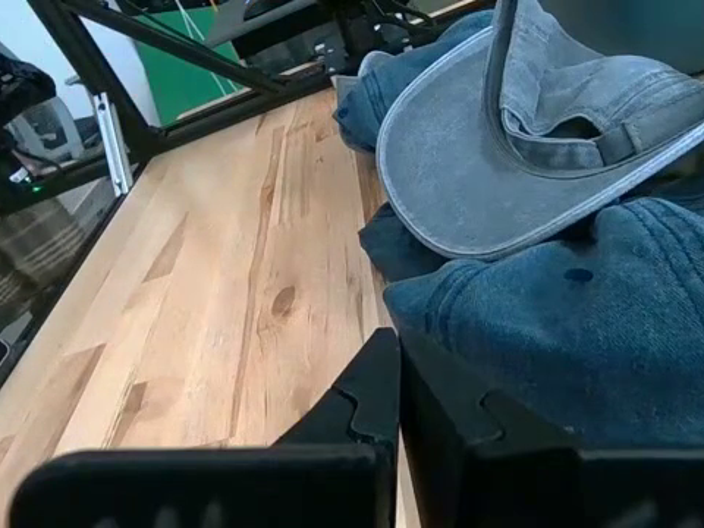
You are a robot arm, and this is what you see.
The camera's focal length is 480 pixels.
The camera sees point <203, 192> at a depth of 56.0 centimeters.
The camera sees point <19, 226> at a depth of 78.3 centimeters.
The camera sees point <569, 31> at a depth of 47.1 centimeters.
The camera sees point <247, 129> at a depth of 68.3 centimeters.
